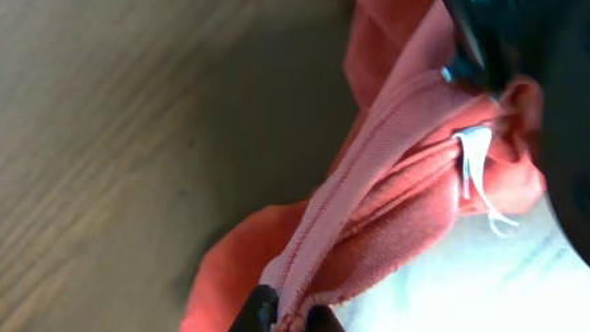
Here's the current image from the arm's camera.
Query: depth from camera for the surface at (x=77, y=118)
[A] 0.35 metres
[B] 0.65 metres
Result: A
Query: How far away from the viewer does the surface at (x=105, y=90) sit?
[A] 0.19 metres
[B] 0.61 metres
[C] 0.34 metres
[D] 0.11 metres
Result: C
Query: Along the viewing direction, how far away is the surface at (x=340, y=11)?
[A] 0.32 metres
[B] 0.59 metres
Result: A
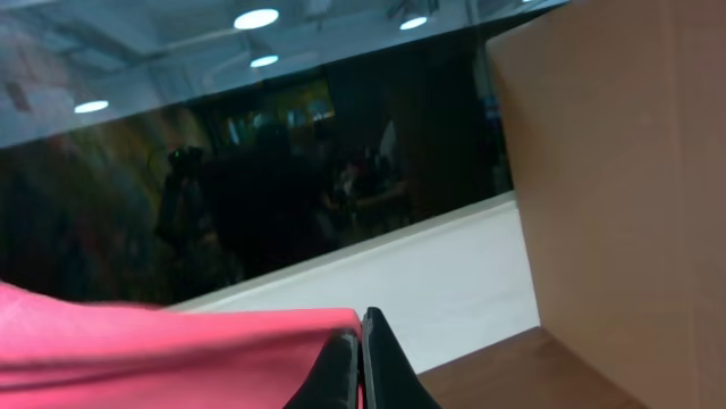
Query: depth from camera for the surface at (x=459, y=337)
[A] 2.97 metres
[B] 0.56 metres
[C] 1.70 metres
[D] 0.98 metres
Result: D
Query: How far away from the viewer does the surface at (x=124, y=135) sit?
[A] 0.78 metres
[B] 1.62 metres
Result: A
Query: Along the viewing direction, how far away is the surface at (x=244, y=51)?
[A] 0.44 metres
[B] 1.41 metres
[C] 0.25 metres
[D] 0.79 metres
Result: D
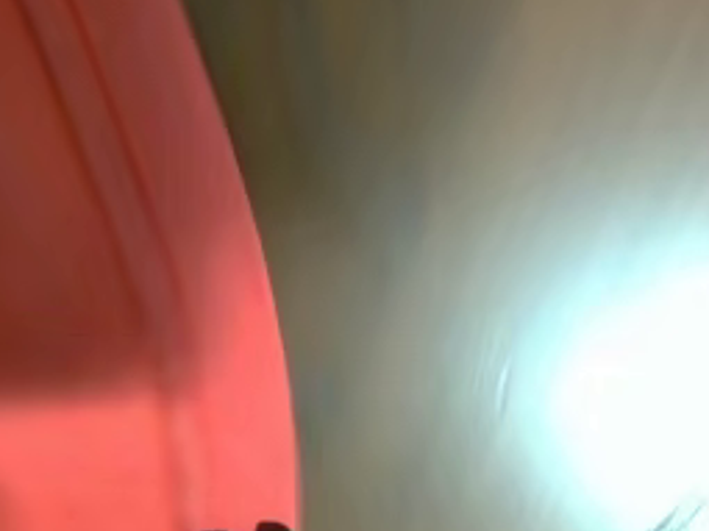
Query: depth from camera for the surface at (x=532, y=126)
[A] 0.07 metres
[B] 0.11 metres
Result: B
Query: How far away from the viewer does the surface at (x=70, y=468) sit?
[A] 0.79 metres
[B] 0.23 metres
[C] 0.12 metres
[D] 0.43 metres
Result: C
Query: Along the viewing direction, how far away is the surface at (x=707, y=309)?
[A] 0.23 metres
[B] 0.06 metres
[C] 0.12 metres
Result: C
